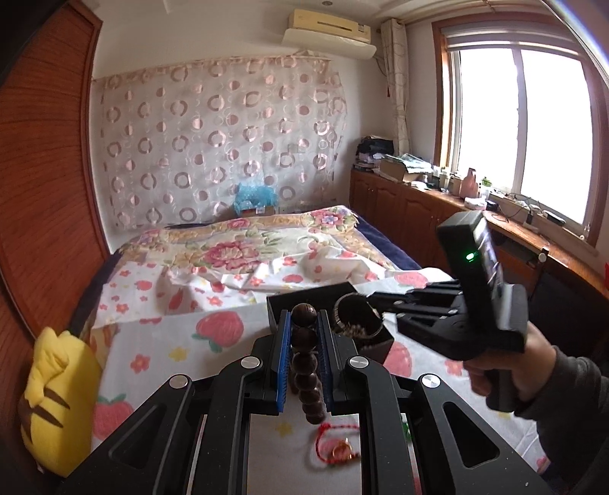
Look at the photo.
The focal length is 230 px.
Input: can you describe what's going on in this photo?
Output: it's a bedroom with a bed covered in printed fabric, and a black gripper is in the foreground with a string of dark round beads by its jaws. a hand on the right holds another black device near an open dark box on the bed. there's a bright window and a long wooden counter with clutter along the right side.
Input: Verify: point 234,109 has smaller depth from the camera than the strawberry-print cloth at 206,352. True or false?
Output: False.
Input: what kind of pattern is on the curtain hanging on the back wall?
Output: it has rows of circles and rings on a pale background.
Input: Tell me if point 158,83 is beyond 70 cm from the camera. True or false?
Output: True.
